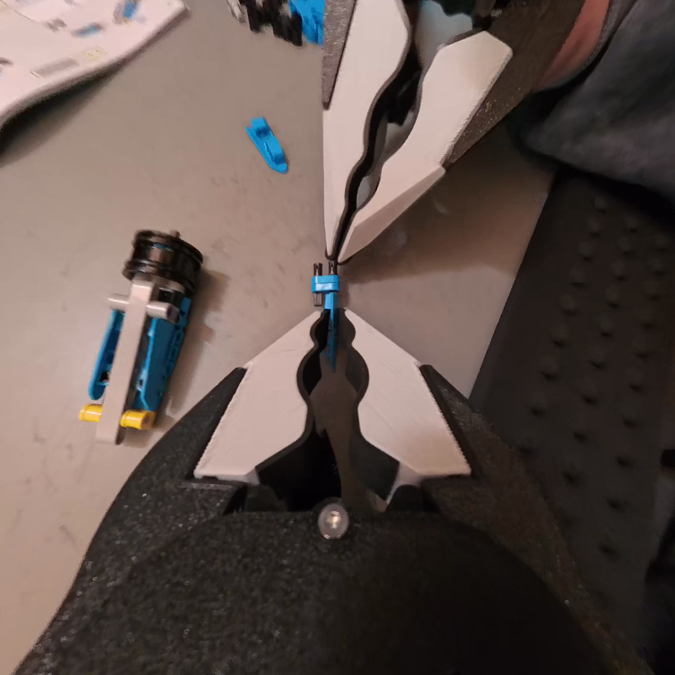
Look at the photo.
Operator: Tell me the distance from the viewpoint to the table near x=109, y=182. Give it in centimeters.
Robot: 16.4 centimetres.
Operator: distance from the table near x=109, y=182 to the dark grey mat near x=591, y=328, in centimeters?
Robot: 29.2 centimetres.
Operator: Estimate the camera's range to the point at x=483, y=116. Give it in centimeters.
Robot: 10.9 centimetres.
